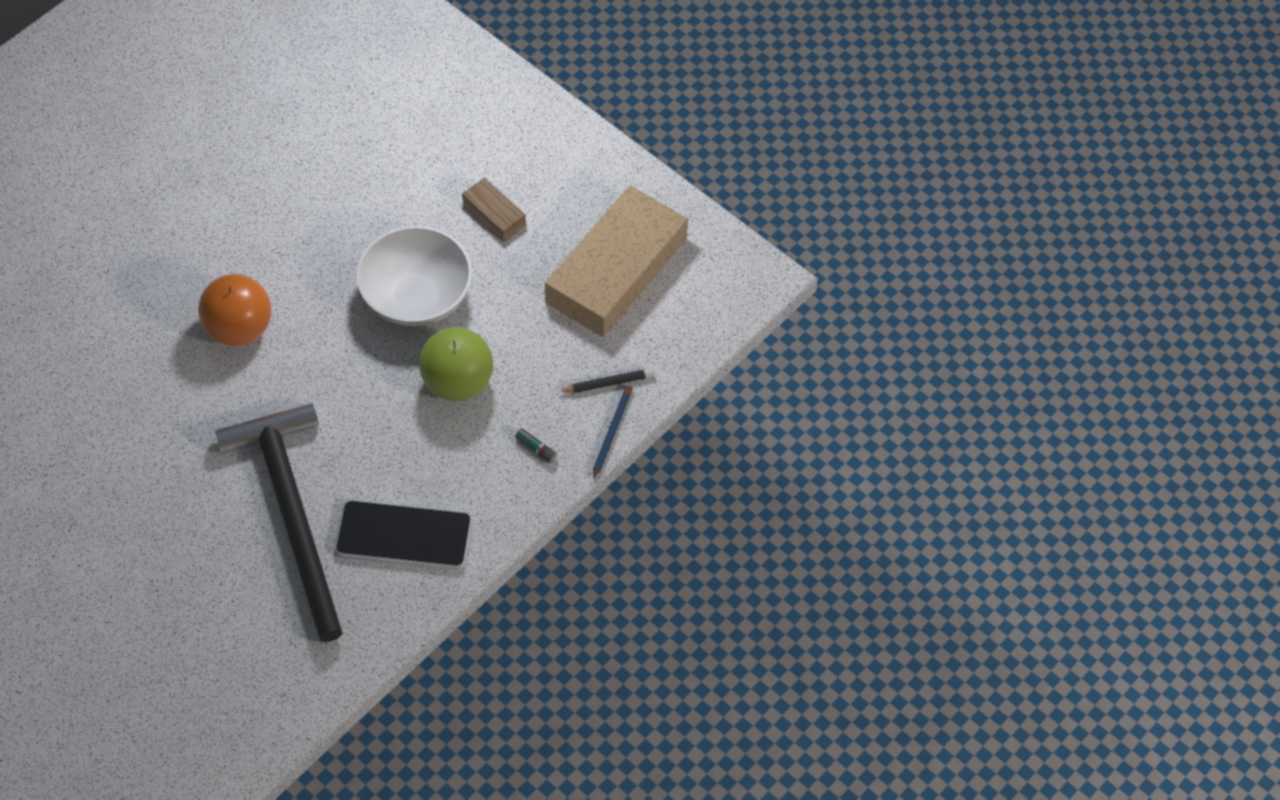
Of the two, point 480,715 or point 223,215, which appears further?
point 480,715

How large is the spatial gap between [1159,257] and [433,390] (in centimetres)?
140.6

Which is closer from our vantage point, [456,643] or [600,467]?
[600,467]

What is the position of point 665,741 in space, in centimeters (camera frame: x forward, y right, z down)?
(305.6, 3.4, 45.4)

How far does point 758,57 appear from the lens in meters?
3.654

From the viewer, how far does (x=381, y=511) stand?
246.8 centimetres

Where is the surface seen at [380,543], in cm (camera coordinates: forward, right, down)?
(244.8, -27.6, 15.3)

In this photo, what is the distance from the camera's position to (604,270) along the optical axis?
2.593 metres

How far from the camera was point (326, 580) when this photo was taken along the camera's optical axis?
7.935ft

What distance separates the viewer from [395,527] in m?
2.459

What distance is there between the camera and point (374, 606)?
2.420 meters

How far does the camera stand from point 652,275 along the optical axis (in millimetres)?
2629

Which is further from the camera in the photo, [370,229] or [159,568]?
[370,229]

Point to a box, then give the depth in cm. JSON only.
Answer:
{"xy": [616, 260], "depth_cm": 260.0}

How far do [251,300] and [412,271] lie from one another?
0.651 ft

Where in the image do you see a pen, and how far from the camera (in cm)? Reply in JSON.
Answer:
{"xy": [612, 430], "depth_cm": 252.4}

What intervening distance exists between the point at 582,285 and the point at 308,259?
0.324 metres

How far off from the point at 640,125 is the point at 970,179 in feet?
1.696

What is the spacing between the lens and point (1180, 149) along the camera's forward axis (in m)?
3.577
